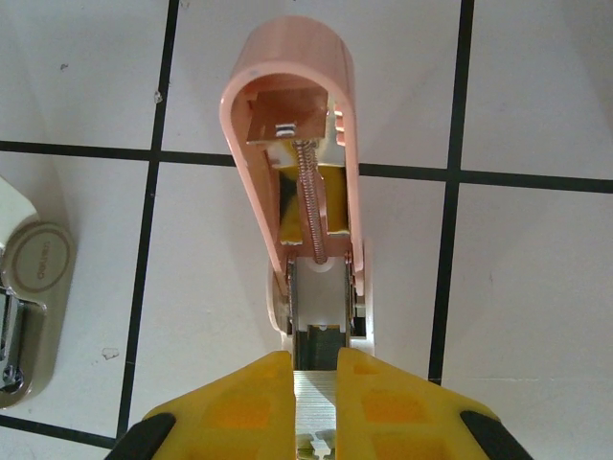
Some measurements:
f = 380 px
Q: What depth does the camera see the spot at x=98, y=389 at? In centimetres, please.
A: 13.1 centimetres
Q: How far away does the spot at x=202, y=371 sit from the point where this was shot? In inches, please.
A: 4.9 inches
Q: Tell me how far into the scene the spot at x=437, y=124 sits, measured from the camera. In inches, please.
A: 4.6 inches
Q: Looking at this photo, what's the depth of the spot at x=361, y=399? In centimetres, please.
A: 6.9 centimetres
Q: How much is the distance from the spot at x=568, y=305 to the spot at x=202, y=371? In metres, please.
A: 0.114 metres
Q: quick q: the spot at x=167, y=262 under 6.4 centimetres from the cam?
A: No
